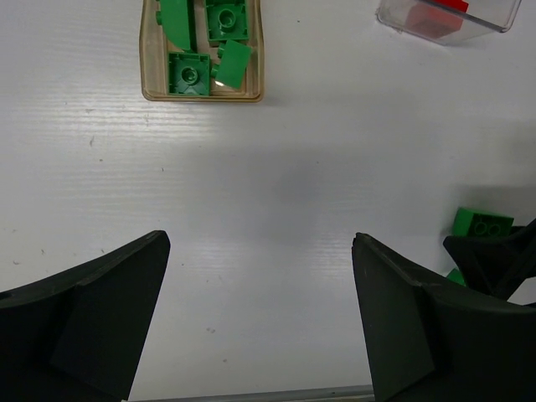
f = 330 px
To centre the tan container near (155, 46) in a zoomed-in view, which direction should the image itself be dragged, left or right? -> Right
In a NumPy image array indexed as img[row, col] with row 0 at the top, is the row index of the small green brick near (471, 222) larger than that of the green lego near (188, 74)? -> Yes
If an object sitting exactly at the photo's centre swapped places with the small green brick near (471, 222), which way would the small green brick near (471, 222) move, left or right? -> Left
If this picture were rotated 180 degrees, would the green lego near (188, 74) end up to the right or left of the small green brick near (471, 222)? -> Right
